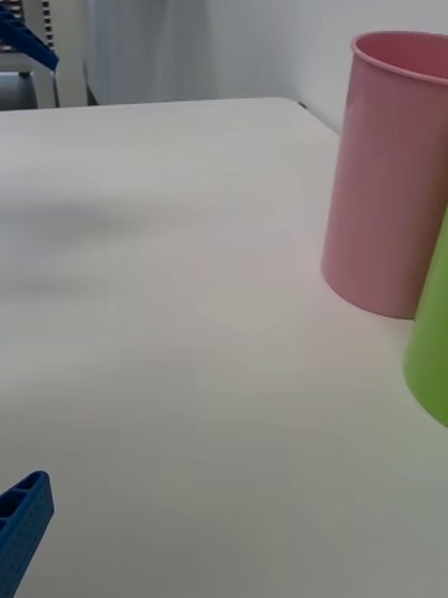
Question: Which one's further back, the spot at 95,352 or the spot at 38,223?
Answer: The spot at 38,223 is the more distant one.

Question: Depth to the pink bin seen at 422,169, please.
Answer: The depth is 45.3cm.

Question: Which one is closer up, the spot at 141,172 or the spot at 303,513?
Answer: the spot at 303,513

